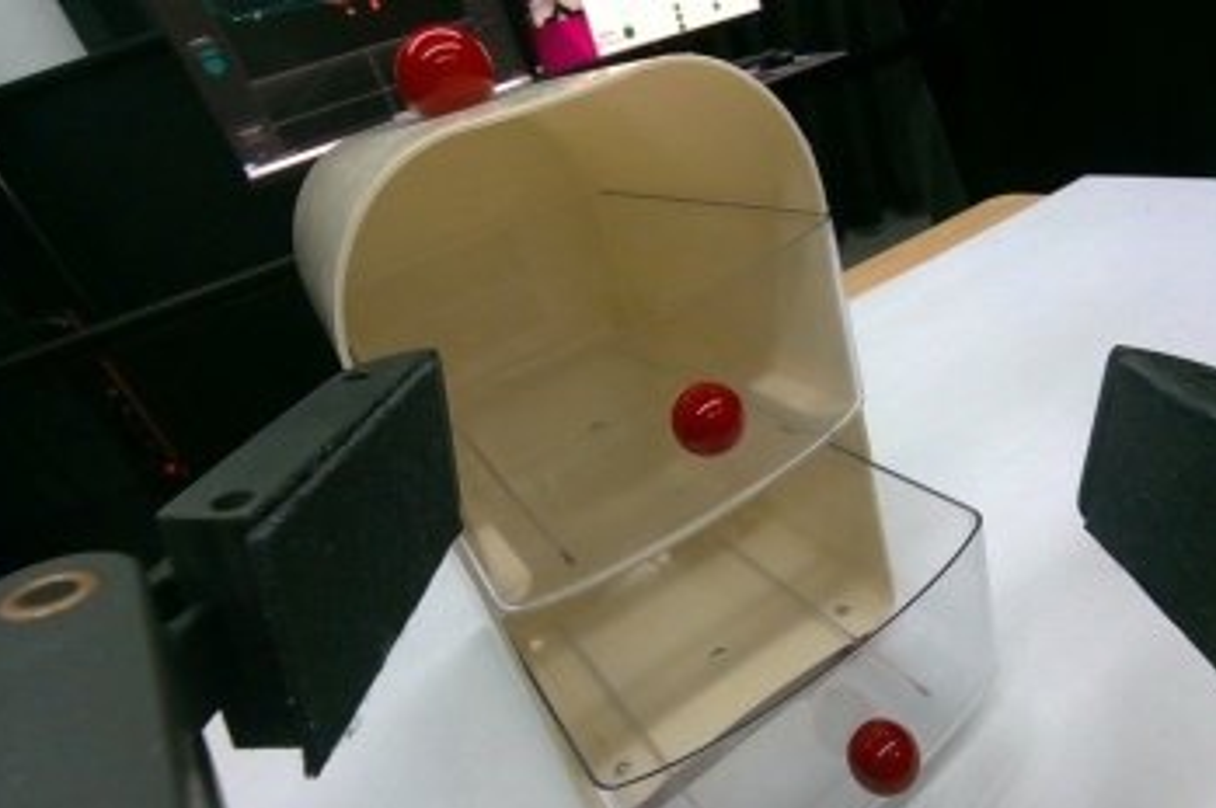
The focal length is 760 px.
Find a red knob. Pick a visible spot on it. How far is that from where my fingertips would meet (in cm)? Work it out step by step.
Where the fingertips would meet: pixel (784, 431), depth ~ 11.2 cm
Red knob: pixel (709, 419), depth ~ 17.0 cm
Ahead = object depth - fingertip depth = 17.0 - 11.2 = 5.8 cm
Right of the fingertips ~ -1.2 cm
Down from the fingertips ~ -0.2 cm
Straight-line distance = sqrt(ahead**2 + right**2 + down**2) = sqrt(5.8**2 + (-1.2)**2 + (-0.2)**2) = 5.9 cm
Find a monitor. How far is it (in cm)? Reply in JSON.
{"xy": [311, 60], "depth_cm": 143.5}
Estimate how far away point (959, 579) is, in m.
0.200
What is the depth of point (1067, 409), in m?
0.384
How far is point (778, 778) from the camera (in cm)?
18.2
